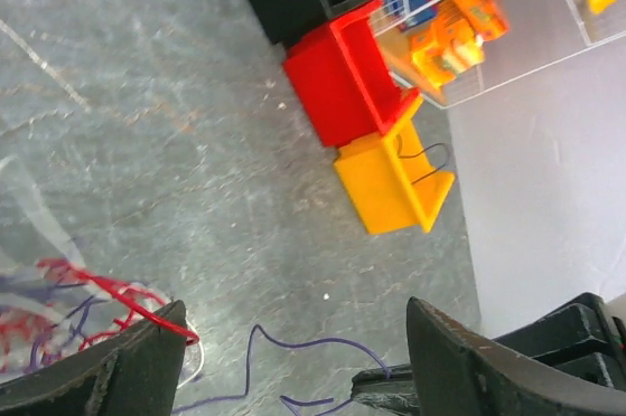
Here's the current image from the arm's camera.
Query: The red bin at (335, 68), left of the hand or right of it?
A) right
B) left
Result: A
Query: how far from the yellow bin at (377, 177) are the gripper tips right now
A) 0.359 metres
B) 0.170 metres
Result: A
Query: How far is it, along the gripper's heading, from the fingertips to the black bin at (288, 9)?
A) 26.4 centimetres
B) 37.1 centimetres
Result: B
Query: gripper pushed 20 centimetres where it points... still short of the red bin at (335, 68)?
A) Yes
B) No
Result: A
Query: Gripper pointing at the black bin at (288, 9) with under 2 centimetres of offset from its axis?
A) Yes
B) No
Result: B
